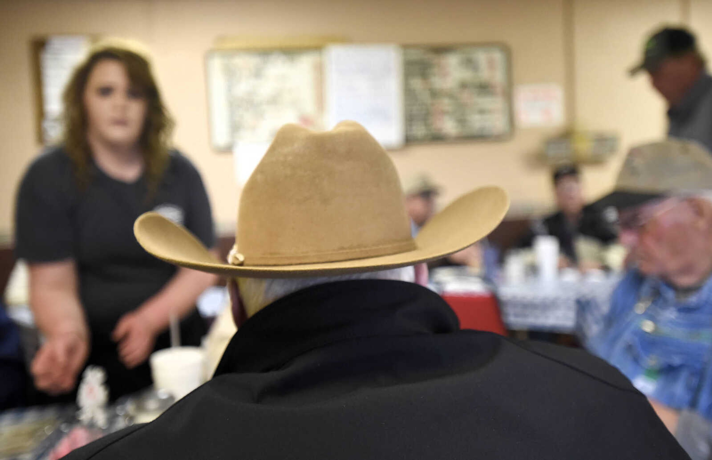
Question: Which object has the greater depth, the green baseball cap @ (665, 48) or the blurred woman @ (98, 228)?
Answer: green baseball cap

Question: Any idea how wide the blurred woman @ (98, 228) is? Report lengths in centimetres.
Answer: 43.0

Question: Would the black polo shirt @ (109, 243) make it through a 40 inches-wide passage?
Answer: yes

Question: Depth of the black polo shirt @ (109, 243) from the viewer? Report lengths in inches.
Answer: 59.8

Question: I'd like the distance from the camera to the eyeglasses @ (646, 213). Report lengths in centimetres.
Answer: 149.2

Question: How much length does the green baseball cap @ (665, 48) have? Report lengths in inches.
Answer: 10.0

